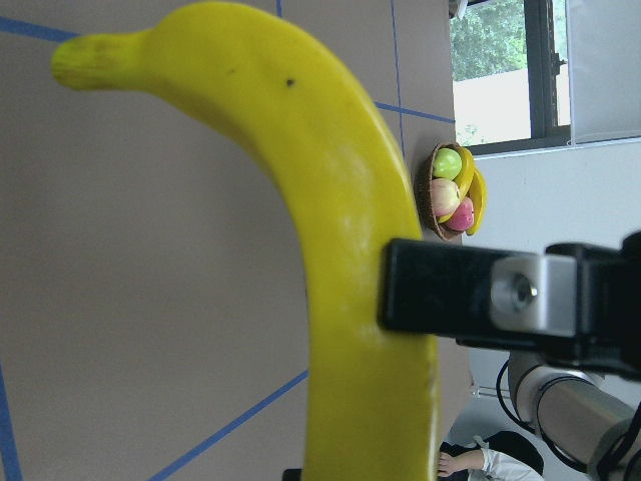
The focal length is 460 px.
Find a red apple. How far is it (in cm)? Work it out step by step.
Pixel: (462, 219)
Opposite edges: (453, 230), (472, 205)
Span in pixels = sqrt((472 - 453)**2 + (230 - 205)**2) = 31 px
True span ~ 7.2 cm
Distance = focal length * true span / span in pixels = 460 * 7.2 / 31 = 106.8 cm
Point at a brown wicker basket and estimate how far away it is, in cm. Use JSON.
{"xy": [424, 175], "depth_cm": 102.5}
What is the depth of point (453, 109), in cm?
127.0
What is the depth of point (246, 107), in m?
0.128
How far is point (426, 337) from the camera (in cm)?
11.4
